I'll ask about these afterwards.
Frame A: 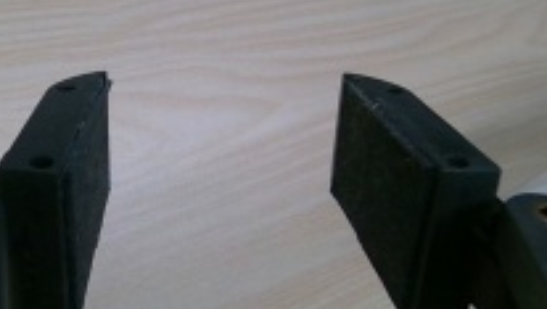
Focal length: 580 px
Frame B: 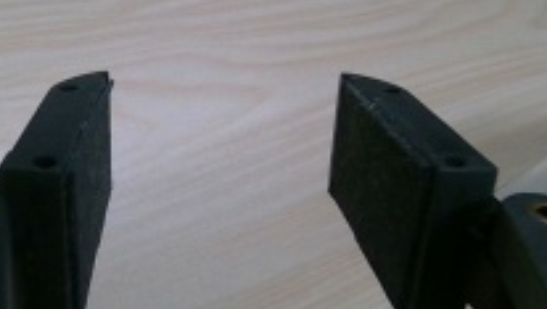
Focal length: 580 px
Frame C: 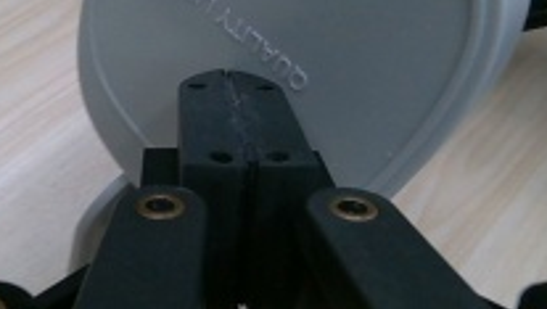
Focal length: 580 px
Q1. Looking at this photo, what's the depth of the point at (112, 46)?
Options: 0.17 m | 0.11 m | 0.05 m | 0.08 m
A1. 0.11 m

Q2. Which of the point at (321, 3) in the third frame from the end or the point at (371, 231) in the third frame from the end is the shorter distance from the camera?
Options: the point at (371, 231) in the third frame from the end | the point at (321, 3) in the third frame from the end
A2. the point at (371, 231) in the third frame from the end

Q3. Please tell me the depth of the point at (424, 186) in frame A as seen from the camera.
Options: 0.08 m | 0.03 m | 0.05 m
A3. 0.08 m

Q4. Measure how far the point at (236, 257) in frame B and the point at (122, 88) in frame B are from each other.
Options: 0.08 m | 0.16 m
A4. 0.08 m

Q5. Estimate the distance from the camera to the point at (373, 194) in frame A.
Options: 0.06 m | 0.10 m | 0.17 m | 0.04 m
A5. 0.10 m

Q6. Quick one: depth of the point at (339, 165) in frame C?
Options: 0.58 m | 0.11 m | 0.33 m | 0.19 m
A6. 0.11 m

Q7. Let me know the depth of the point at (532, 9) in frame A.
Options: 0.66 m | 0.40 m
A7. 0.40 m

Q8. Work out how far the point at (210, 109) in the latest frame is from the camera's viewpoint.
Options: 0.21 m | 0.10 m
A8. 0.10 m

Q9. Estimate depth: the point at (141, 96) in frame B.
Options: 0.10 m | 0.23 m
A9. 0.23 m

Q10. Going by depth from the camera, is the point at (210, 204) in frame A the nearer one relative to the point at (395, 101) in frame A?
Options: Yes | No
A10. No

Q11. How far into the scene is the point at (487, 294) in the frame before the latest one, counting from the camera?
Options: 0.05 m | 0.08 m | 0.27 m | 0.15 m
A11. 0.08 m

